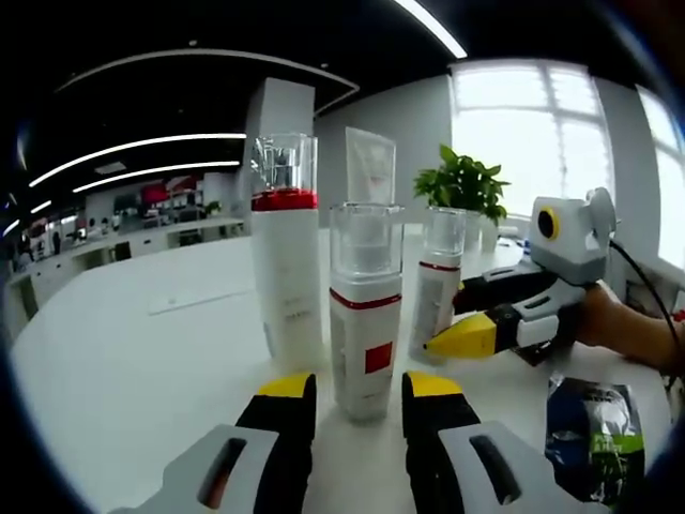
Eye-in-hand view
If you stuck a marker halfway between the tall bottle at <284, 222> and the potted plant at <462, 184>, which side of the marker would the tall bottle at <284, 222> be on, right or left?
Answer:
left
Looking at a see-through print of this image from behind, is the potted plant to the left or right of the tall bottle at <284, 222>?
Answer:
left
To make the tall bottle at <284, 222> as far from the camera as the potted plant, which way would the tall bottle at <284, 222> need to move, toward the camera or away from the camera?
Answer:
away from the camera
